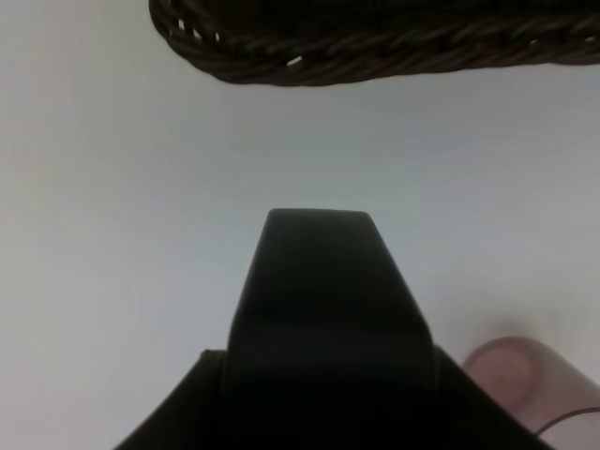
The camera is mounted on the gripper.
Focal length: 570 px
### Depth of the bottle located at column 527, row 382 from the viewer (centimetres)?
27.2 cm, roughly.

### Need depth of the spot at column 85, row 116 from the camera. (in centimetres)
About 27.2 cm.

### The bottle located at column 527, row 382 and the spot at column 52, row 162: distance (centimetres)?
Around 24.8 cm.

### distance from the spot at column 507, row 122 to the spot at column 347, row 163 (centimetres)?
Just about 8.0 cm.

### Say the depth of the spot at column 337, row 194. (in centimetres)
Depth: 28.2 cm.

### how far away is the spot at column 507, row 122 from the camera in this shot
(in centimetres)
About 27.8 cm from the camera.

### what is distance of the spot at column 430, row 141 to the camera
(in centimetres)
Estimated at 27.8 cm.

